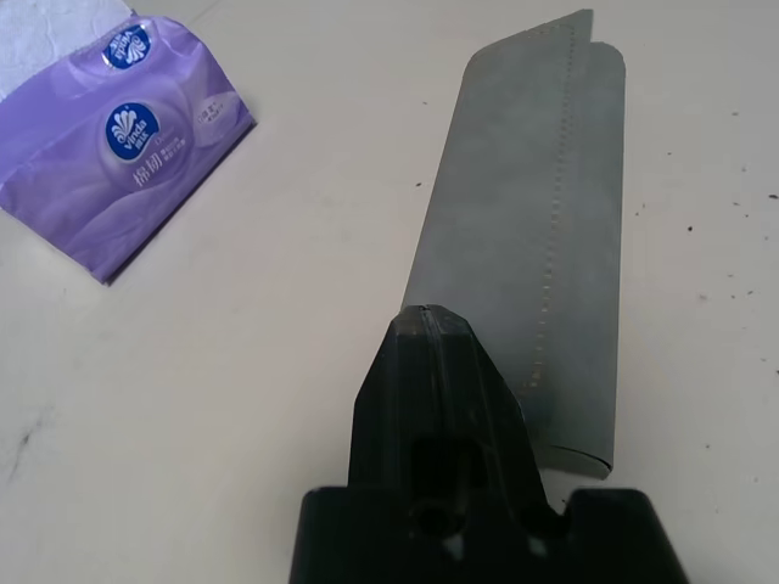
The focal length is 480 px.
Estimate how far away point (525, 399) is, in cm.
11.5
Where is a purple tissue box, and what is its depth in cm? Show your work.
Pixel: (123, 146)
Opposite edges: (25, 223), (197, 39)
Apparent size = √((197 - 25)² + (223 - 39)²) = 252 px
Actual size ≈ 11.2 cm
Distance = focal length · actual size / apparent size = 480 · 11.2 / 252 = 21.3 cm
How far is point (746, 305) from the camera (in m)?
0.133
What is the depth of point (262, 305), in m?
0.191
